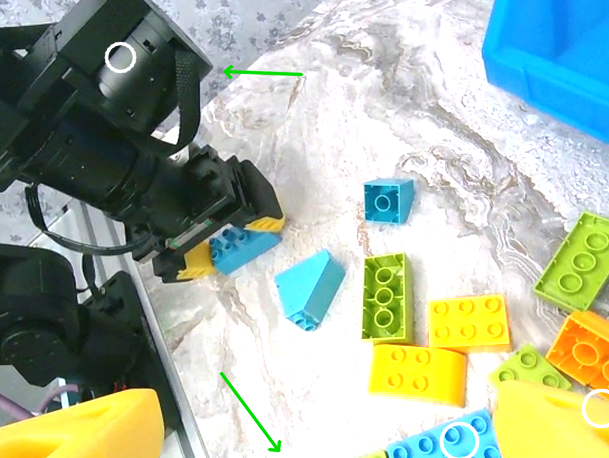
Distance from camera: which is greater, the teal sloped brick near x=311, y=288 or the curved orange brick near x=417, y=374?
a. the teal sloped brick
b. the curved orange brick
a. the teal sloped brick
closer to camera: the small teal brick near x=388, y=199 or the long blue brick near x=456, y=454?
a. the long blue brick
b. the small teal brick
a. the long blue brick
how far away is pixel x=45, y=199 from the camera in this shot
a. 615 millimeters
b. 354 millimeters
a. 615 millimeters
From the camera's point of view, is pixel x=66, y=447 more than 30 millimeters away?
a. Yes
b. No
a. Yes
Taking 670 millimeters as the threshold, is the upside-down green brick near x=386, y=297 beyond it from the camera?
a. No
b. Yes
a. No
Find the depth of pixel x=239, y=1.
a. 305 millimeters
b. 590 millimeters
b. 590 millimeters
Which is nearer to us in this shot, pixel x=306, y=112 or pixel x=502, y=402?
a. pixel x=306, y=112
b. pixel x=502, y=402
b. pixel x=502, y=402
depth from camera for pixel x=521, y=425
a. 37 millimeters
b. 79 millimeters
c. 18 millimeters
b. 79 millimeters
